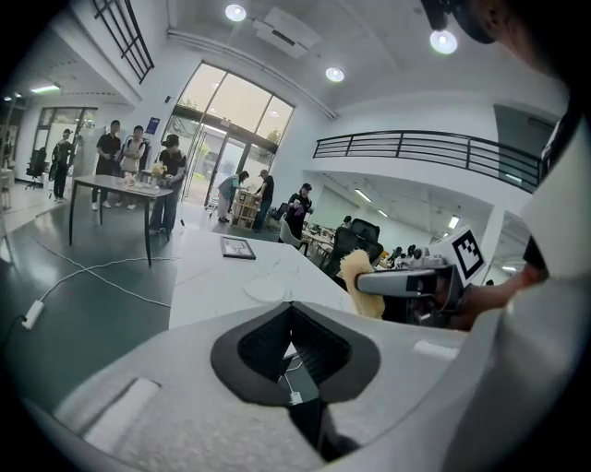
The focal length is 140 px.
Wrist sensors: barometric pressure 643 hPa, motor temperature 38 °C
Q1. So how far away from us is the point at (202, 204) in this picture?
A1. approximately 13.0 feet

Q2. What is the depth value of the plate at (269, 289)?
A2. approximately 1.5 feet

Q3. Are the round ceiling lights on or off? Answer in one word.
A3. On

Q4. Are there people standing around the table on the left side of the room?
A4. Yes, there are.

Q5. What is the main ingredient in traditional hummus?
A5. Chickpeas

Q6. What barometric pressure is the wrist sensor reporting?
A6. 643 hPa

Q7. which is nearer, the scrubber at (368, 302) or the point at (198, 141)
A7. the scrubber at (368, 302)

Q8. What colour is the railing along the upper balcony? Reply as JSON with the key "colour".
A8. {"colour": "black"}

